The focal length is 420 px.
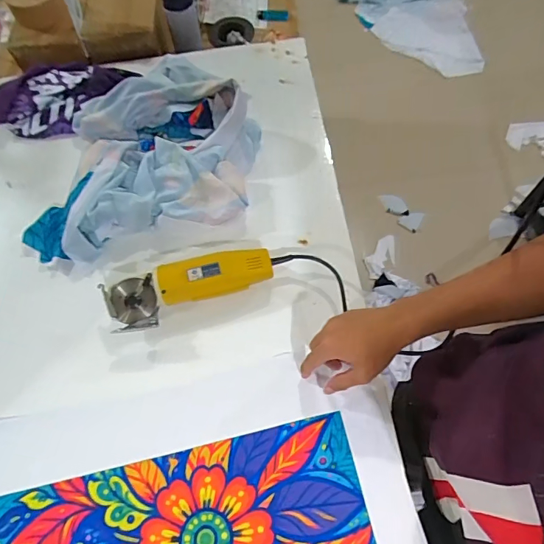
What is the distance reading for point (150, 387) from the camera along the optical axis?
0.598 metres

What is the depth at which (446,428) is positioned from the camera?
0.460 metres

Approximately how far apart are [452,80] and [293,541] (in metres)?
2.045

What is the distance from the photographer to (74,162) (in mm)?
787

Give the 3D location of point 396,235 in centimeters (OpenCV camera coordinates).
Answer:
(45.7, -13.4, 153.9)

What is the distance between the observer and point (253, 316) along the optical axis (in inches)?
24.65

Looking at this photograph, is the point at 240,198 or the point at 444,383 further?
the point at 240,198

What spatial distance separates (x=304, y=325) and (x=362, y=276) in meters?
0.923

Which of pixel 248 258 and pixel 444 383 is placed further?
pixel 248 258

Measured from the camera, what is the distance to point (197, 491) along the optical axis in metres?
0.530

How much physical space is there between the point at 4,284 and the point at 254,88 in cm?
57.4

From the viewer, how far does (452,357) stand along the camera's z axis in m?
0.525

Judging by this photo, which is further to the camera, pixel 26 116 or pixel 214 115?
pixel 26 116

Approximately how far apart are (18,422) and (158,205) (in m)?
0.372

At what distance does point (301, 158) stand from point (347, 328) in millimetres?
369

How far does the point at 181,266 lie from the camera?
0.606 m

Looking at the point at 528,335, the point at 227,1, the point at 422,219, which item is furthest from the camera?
the point at 422,219

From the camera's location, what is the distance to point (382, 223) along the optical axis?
156.3 cm

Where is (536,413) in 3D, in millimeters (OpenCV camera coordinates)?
(224, 119, 354)

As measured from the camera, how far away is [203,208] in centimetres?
66.9

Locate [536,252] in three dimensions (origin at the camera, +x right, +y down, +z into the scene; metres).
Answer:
(0.273, -0.020, 0.431)

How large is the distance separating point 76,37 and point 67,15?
1.69 inches

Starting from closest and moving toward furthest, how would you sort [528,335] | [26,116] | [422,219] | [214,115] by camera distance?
[528,335]
[214,115]
[26,116]
[422,219]
